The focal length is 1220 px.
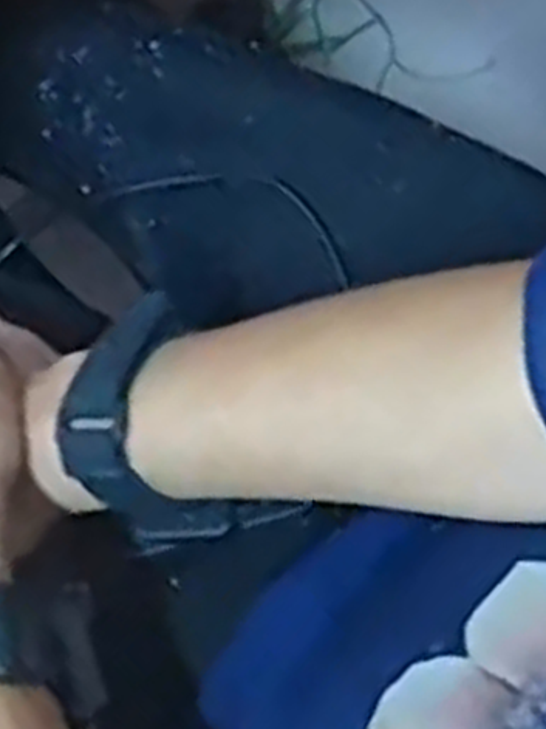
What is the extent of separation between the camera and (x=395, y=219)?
1.562 feet

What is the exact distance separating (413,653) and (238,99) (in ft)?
0.862

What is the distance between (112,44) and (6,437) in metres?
0.233

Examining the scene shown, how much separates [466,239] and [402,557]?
0.157 meters

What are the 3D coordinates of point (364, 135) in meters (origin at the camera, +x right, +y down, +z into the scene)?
(0.037, -0.093, 0.491)

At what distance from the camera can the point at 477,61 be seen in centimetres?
96.7

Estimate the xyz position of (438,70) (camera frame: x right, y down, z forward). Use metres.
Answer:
(0.135, -0.239, 0.973)

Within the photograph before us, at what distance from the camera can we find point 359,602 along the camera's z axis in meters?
0.367

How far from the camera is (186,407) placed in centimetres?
37.3

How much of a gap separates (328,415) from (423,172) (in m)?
0.166

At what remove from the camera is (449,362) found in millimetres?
322

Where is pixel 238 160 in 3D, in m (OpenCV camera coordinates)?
(-0.014, -0.085, 0.503)

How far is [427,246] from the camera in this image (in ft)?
1.558

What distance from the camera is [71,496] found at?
0.401 metres

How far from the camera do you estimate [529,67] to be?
0.956 m

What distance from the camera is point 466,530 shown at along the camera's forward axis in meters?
0.351
